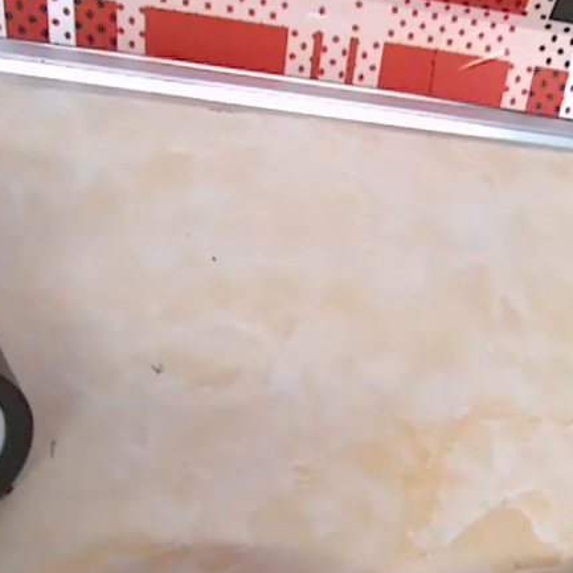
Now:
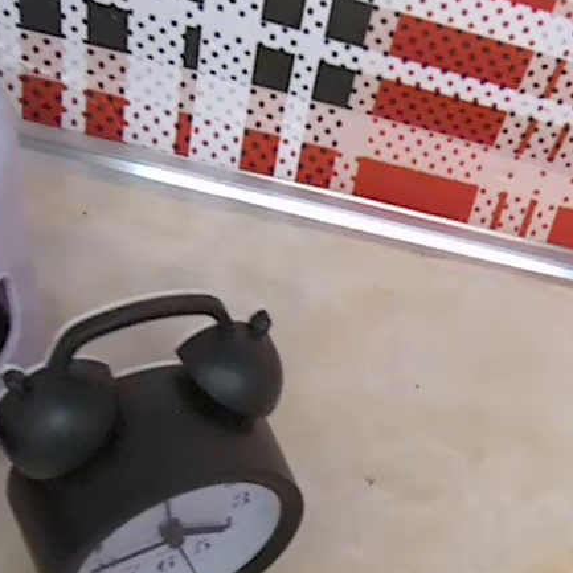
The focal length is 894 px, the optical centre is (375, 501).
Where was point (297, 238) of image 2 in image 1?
[67, 105]
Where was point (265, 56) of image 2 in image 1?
out of view
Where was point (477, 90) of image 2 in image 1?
out of view
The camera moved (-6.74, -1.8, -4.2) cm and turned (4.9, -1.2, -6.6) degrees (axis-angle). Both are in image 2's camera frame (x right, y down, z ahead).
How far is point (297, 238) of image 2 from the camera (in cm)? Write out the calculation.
Match in image 1: (67, 105)
Lens distortion: small, but non-square pixels can throw off triangulation
Depth: about 43.3 cm
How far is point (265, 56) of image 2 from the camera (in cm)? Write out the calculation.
Match in image 1: out of view, so can't triangulate
Depth: about 43.6 cm
